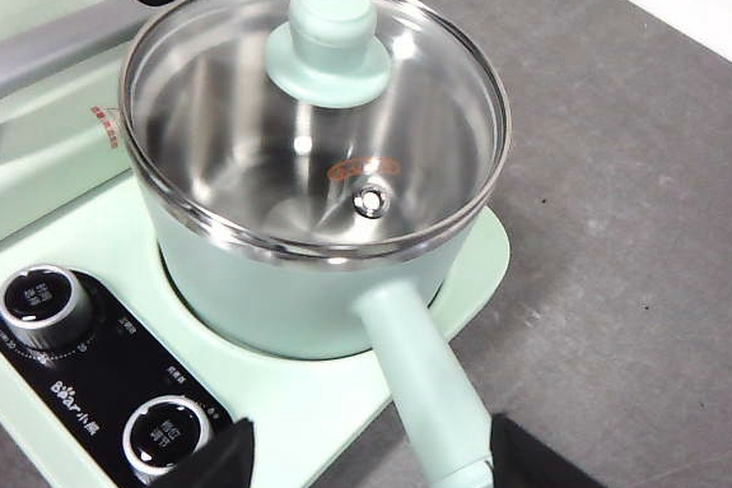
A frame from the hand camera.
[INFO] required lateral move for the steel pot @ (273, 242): left
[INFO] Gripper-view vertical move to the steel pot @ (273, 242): up
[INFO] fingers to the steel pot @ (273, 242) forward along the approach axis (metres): 0.09
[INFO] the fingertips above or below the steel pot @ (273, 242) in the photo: below
